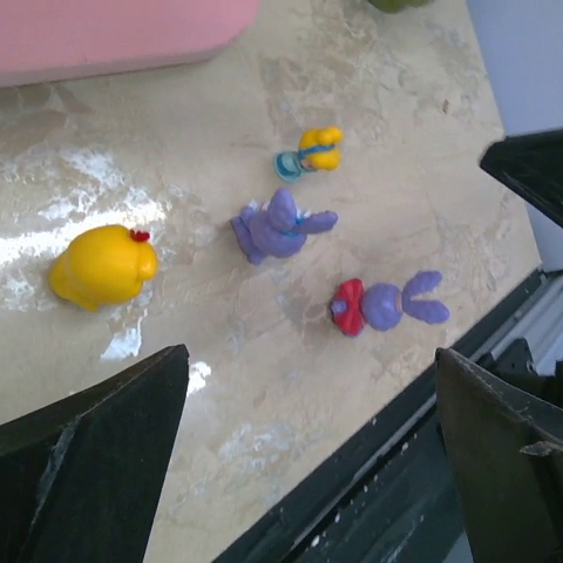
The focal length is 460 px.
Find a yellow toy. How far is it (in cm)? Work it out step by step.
Location: (104, 269)
Edge pixels: (89, 230), (114, 303)
Span in pixels = √((114 - 89)² + (303 - 230)²) = 77 px
Physical span ≈ 3.5 cm
Distance from the camera = focal length · physical span / span in pixels = 460 · 3.5 / 77 = 20.9 cm
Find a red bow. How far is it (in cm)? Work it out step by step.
Location: (348, 321)
Edge pixels: (347, 281), (349, 335)
Span in pixels = √((349 - 347)² + (335 - 281)²) = 54 px
Physical span ≈ 4.1 cm
Distance from the camera = focal length · physical span / span in pixels = 460 · 4.1 / 54 = 34.9 cm
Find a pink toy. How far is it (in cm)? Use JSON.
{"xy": [24, 41], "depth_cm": 21.3}
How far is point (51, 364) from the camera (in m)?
0.228
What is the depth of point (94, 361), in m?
0.241
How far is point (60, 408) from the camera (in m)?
0.092
